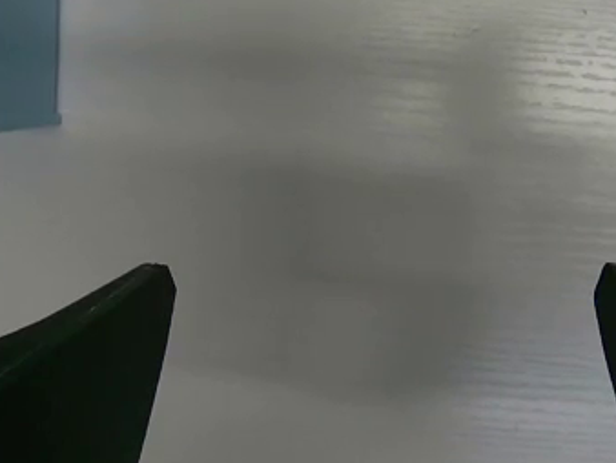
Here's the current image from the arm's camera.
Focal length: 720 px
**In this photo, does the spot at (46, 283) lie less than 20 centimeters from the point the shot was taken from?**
No.

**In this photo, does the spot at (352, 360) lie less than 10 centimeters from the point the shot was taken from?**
No.

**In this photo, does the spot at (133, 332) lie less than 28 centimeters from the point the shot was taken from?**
Yes.

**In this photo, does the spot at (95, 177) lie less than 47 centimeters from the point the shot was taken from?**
Yes.

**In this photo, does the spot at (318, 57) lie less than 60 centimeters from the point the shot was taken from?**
Yes.

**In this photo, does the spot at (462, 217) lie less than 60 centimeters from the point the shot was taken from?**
Yes.

